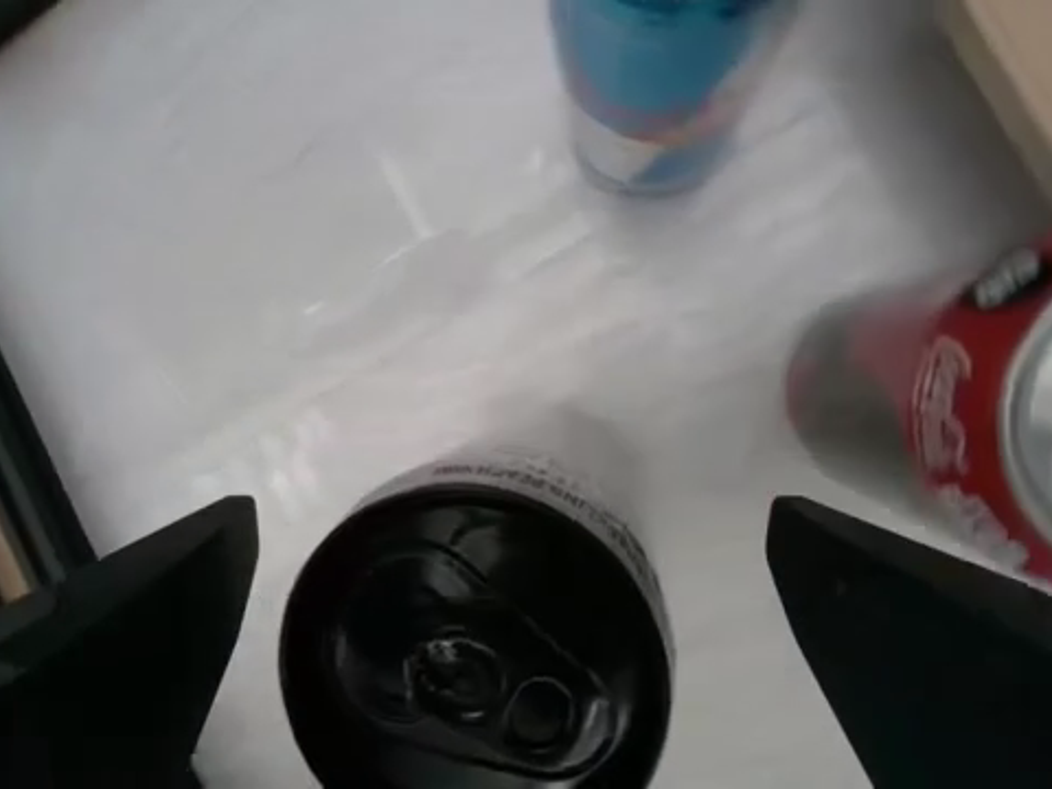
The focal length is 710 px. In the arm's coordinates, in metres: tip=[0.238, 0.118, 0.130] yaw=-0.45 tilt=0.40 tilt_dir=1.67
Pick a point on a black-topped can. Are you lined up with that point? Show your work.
Black-topped can: pixel (474, 660)
Spot straight below the gripper: (505, 525)
Error right in the image ≈ -0.002 m
Error up in the image ≈ -0.017 m
Image right, in the arm's axes = (cos(yaw), sin(yaw)) = (cos(-0.45), sin(-0.45)) = (0.900, -0.435)
Image up, in the arm's axes = (-sin(yaw), cos(yaw)) = (0.435, 0.900)
Move = error right × image right + error up × image up = -0.002 × (0.900, -0.435) + (-0.017) × (0.435, 0.900) = (-0.009, -0.014) m
Goal = tip + move = (0.238, 0.118) + (-0.009, -0.014) = (0.229, 0.104) m
Distance to move = √((-0.009)² + (-0.014)²) = 0.017 m
Lined up (within 0.02 m)? 0.017 < 0.02, so yes
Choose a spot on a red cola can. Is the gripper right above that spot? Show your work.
Red cola can: pixel (963, 382)
Spot straight below the gripper: (505, 525)
Error right in the image ≈ 0.074 m
Error up in the image ≈ 0.022 m
Image right, in the arm's axes = (cos(yaw), sin(yaw)) = (cos(-0.45), sin(-0.45)) = (0.900, -0.435)
Image up, in the arm's axes = (-sin(yaw), cos(yaw)) = (0.435, 0.900)
Move = error right × image right + error up × image up = 0.074 × (0.900, -0.435) + 0.022 × (0.435, 0.900) = (0.076, -0.012) m
Goal = tip + move = (0.238, 0.118) + (0.076, -0.012) = (0.314, 0.106) m
Distance to move = √(0.076² + (-0.012)²) = 0.077 m
Lined up (within 0.02 m)? 0.077 ≥ 0.02, so no
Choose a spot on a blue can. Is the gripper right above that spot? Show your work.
Blue can: pixel (665, 58)
Spot straight below the gripper: (505, 525)
Error right in the image ≈ 0.027 m
Error up in the image ≈ 0.081 m
Image right, in the arm's axes = (cos(yaw), sin(yaw)) = (cos(-0.45), sin(-0.45)) = (0.900, -0.435)
Image up, in the arm's axes = (-sin(yaw), cos(yaw)) = (0.435, 0.900)
Move = error right × image right + error up × image up = 0.027 × (0.900, -0.435) + 0.081 × (0.435, 0.900) = (0.060, 0.061) m
Goal = tip + move = (0.238, 0.118) + (0.060, 0.061) = (0.298, 0.179) m
Distance to move = √(0.060² + 0.061²) = 0.086 m
Lined up (within 0.02 m)? 0.086 ≥ 0.02, so no
